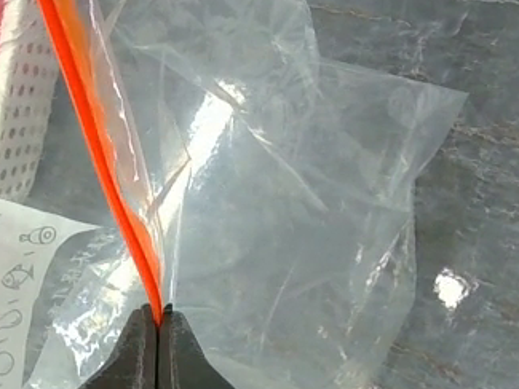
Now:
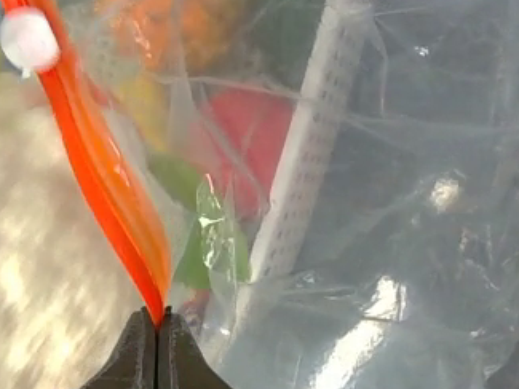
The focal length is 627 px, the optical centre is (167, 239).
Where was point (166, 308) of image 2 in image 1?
moved
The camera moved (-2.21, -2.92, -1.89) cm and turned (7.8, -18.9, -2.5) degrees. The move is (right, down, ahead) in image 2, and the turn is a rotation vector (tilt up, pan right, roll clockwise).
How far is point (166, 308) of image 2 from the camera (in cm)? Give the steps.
Same point in image 1: it moved, so can't triangulate
Depth: about 14.1 cm
